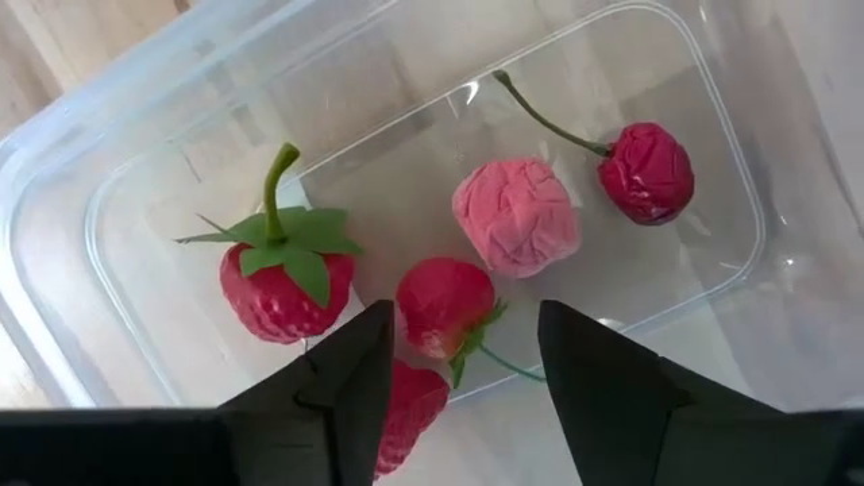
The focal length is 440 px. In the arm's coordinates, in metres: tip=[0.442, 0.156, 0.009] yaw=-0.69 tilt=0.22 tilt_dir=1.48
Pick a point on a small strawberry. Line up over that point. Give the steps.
Small strawberry: pixel (446, 304)
Spot straight below the gripper: (475, 322)
Offset right in the image ≈ -0.008 m
Offset up in the image ≈ 0.005 m
Image right, in the arm's axes = (cos(yaw), sin(yaw)) = (cos(-0.69), sin(-0.69)) = (0.771, -0.637)
Image up, in the arm's axes = (-sin(yaw), cos(yaw)) = (0.637, 0.771)
Move = offset right * image right + offset up * image up = -0.008 * (0.771, -0.637) + 0.005 * (0.637, 0.771) = (-0.003, 0.009) m
Goal = tip + move = (0.442, 0.156) + (-0.003, 0.009) = (0.439, 0.165) m
Length of the move = sqrt((-0.003)^2 + 0.009^2) = 0.009 m
Lined up already (within 0.02 m)? 0.009 < 0.02, so yes
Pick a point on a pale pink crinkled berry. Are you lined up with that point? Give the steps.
Pale pink crinkled berry: pixel (515, 215)
Spot straight below the gripper: (475, 322)
Offset right in the image ≈ 0.008 m
Offset up in the image ≈ 0.028 m
Image right, in the arm's axes = (cos(yaw), sin(yaw)) = (cos(-0.69), sin(-0.69)) = (0.771, -0.637)
Image up, in the arm's axes = (-sin(yaw), cos(yaw)) = (0.637, 0.771)
Move = offset right * image right + offset up * image up = 0.008 * (0.771, -0.637) + 0.028 * (0.637, 0.771) = (0.024, 0.016) m
Goal = tip + move = (0.442, 0.156) + (0.024, 0.016) = (0.466, 0.172) m
Length of the move = sqrt(0.024^2 + 0.016^2) = 0.029 m
Lined up (within 0.02 m)? 0.029 >= 0.02, so no
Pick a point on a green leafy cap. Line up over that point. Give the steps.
Green leafy cap: pixel (309, 274)
Spot straight below the gripper: (475, 322)
Offset right in the image ≈ -0.038 m
Offset up in the image ≈ 0.014 m
Image right, in the arm's axes = (cos(yaw), sin(yaw)) = (cos(-0.69), sin(-0.69)) = (0.771, -0.637)
Image up, in the arm's axes = (-sin(yaw), cos(yaw)) = (0.637, 0.771)
Move = offset right * image right + offset up * image up = -0.038 * (0.771, -0.637) + 0.014 * (0.637, 0.771) = (-0.020, 0.035) m
Goal = tip + move = (0.442, 0.156) + (-0.020, 0.035) = (0.422, 0.191) m
Length of the move = sqrt((-0.020)^2 + 0.035^2) = 0.040 m
Lined up already (within 0.02 m)? 0.040 >= 0.02, so no
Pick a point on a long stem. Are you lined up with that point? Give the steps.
Long stem: pixel (548, 122)
Spot straight below the gripper: (475, 322)
Offset right in the image ≈ 0.018 m
Offset up in the image ≈ 0.051 m
Image right, in the arm's axes = (cos(yaw), sin(yaw)) = (cos(-0.69), sin(-0.69)) = (0.771, -0.637)
Image up, in the arm's axes = (-sin(yaw), cos(yaw)) = (0.637, 0.771)
Move = offset right * image right + offset up * image up = 0.018 * (0.771, -0.637) + 0.051 * (0.637, 0.771) = (0.046, 0.028) m
Goal = tip + move = (0.442, 0.156) + (0.046, 0.028) = (0.488, 0.184) m
Length of the move = sqrt(0.046^2 + 0.028^2) = 0.054 m
Lined up (within 0.02 m)? 0.054 >= 0.02, so no
